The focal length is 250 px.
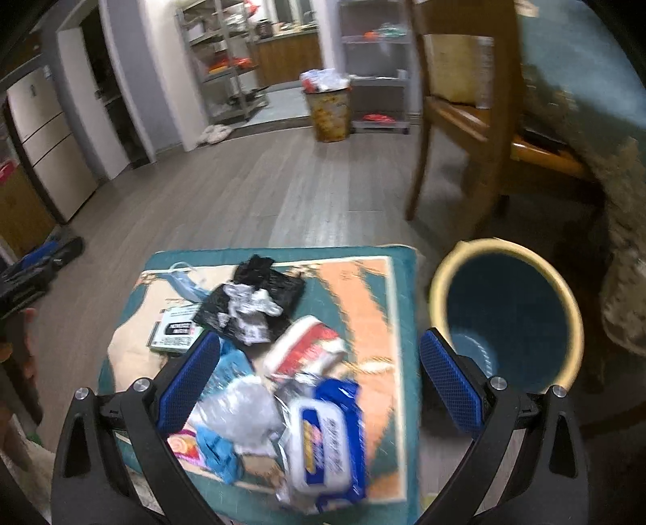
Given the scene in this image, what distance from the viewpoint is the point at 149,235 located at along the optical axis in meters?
0.927

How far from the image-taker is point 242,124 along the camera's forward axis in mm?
1726

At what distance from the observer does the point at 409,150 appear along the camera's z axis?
1.075 meters

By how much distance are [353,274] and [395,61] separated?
1.341 meters

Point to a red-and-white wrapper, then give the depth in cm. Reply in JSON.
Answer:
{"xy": [307, 347], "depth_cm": 27.8}

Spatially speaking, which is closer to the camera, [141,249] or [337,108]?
[141,249]

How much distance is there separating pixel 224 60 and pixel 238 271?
6.947 ft

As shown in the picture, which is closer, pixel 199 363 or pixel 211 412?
pixel 199 363

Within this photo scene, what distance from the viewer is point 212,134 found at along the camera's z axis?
1.506 meters

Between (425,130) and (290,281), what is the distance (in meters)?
0.515

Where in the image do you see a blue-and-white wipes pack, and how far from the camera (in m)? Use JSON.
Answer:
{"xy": [326, 444], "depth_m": 0.186}

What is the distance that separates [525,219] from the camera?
690 mm

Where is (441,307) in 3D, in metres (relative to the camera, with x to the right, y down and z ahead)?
(0.146, 0.052, 0.273)

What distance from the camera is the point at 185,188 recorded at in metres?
1.144

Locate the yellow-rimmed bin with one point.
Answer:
(565, 290)

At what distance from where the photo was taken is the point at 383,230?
74.3 centimetres

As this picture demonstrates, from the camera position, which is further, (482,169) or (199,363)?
(482,169)

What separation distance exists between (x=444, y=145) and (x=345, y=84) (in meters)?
0.603

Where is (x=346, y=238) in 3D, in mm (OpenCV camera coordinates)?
(76, -77, 742)

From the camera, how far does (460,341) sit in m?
0.440
